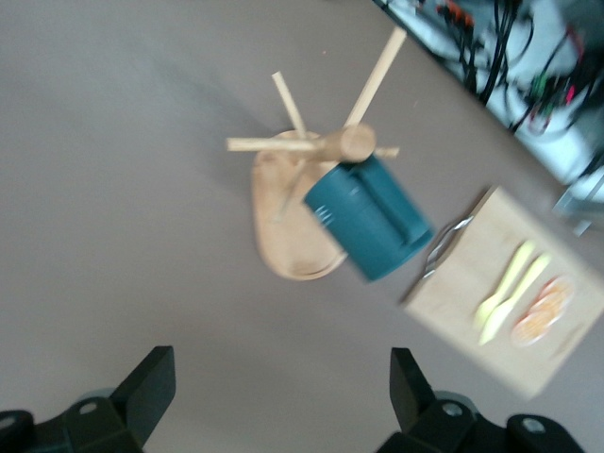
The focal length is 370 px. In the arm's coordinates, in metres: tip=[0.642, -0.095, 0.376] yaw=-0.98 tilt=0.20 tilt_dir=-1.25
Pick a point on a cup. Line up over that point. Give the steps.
Cup: pixel (372, 220)
Spot straight below the gripper: (247, 237)
Gap right in the image ≈ 0.091 m
Gap up in the image ≈ 0.050 m
Image right, in the arm's axes = (cos(yaw), sin(yaw)) = (cos(-0.98), sin(-0.98)) = (0.557, -0.830)
Image up, in the arm's axes = (-sin(yaw), cos(yaw)) = (0.830, 0.557)
Move = gap right × image right + gap up × image up = 0.091 × (0.557, -0.830) + 0.050 × (0.830, 0.557) = (0.092, -0.048) m
New position = tip + move = (0.642, -0.095) + (0.092, -0.048) = (0.734, -0.143) m
Length of the move = √(0.092² + (-0.048)²) = 0.104 m
Lined up to begin with (within 0.02 m)? 0.104 ≥ 0.02, so no
